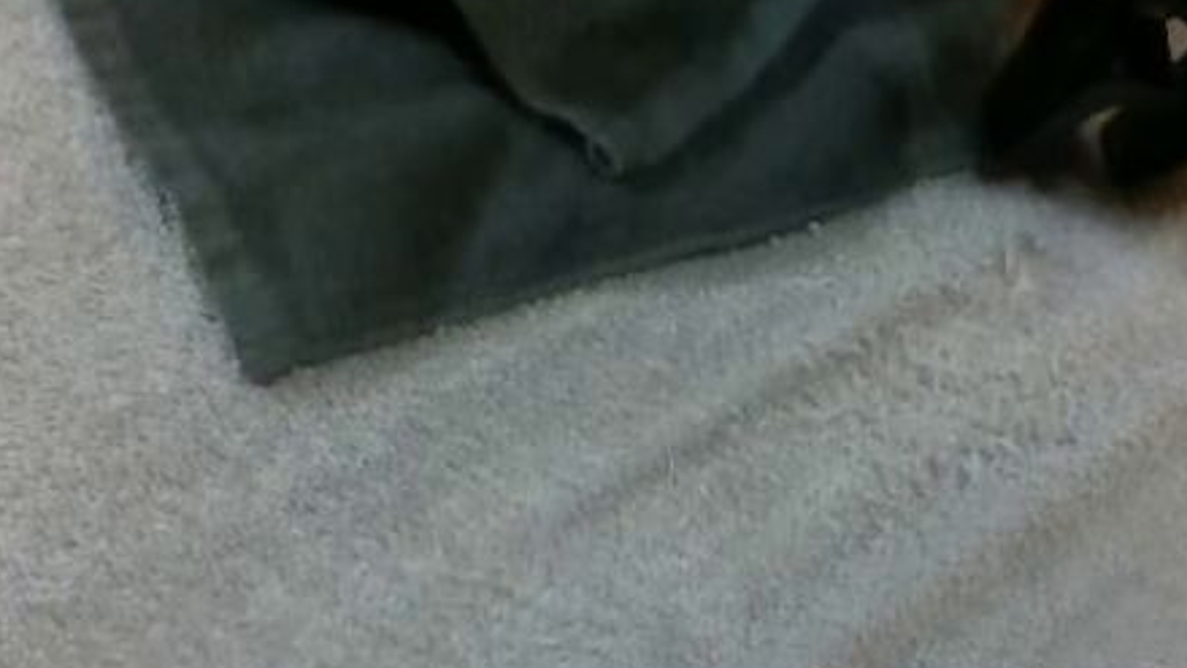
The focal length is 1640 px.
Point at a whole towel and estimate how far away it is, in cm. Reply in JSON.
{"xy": [425, 82], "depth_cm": 40.2}
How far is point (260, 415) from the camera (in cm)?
35.2
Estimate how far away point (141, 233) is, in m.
0.360
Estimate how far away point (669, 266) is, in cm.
41.2
